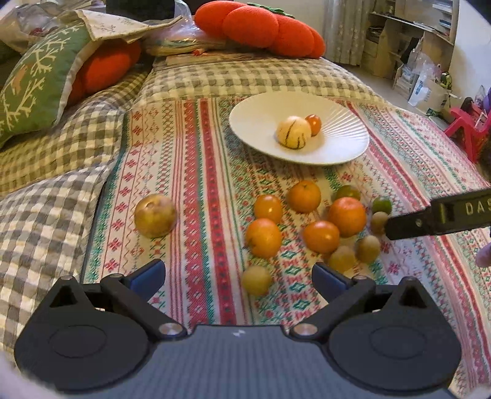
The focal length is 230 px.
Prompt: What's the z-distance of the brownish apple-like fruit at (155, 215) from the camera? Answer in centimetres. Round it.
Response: Its depth is about 23 centimetres.

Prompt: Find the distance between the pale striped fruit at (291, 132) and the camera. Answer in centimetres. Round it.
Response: It's roughly 30 centimetres from the lens.

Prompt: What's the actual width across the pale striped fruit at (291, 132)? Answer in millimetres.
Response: Maybe 49 millimetres.

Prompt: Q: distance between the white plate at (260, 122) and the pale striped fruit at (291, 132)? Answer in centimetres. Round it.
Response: About 7 centimetres apart.

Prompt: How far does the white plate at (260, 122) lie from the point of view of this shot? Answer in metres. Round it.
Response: Approximately 0.35 metres.

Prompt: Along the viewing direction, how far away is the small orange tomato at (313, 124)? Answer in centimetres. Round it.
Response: Its depth is about 33 centimetres.

